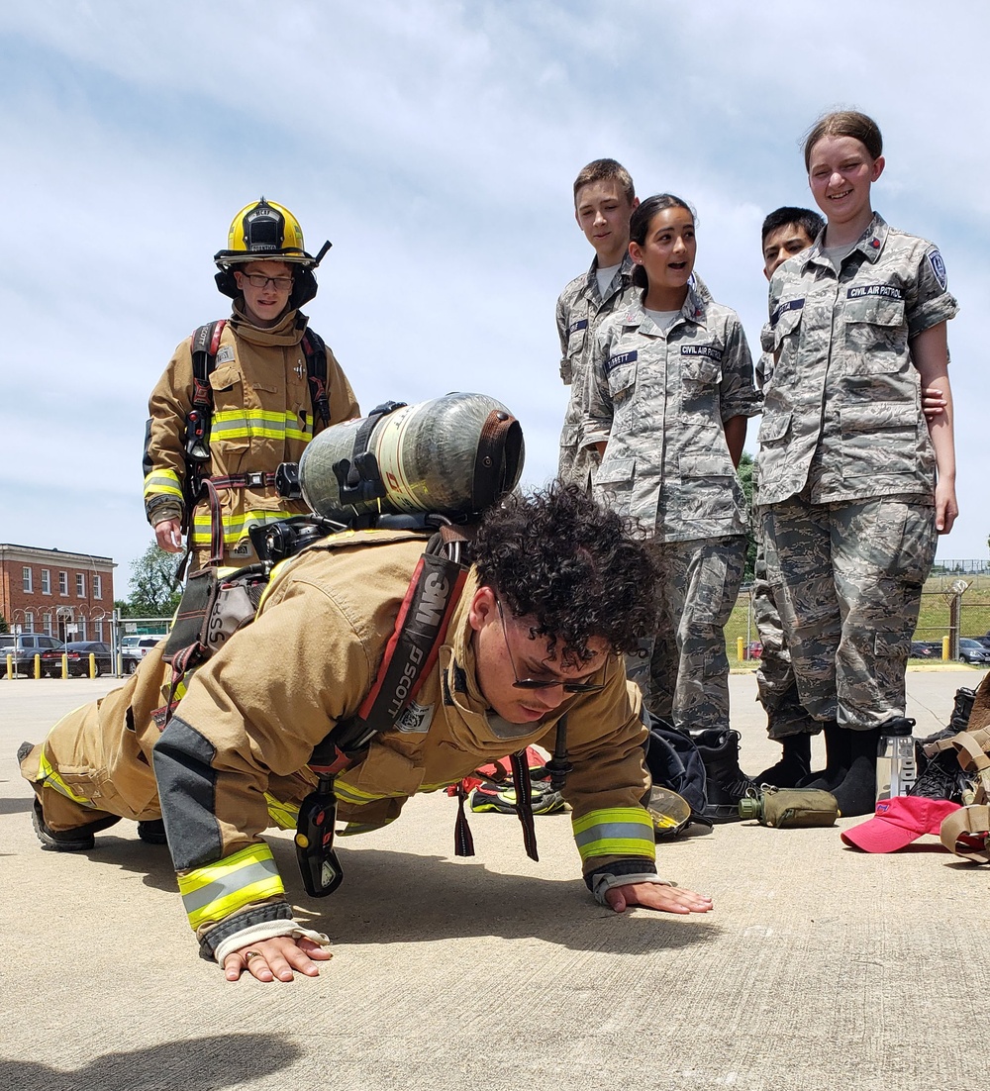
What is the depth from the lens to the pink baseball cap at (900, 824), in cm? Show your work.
Edges: (846, 844), (957, 803)
Real size across the line of sight ≈ 37.3 cm
Apparent size = sqrt((957 - 846)^2 + (844 - 803)^2) = 118 px
Focal length ≈ 1160 px
Depth = focal length * real size / apparent size = 1160 * 37.3 / 118 = 366.7 cm
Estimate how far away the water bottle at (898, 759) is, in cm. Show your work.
Edges: (897, 718), (896, 797)
Real size across the line of sight ≈ 27.9 cm
Apparent size = sqrt((897 - 896)^2 + (797 - 718)^2) = 79 px
Depth = focal length * real size / apparent size = 1160 * 27.9 / 79 = 409.7 cm
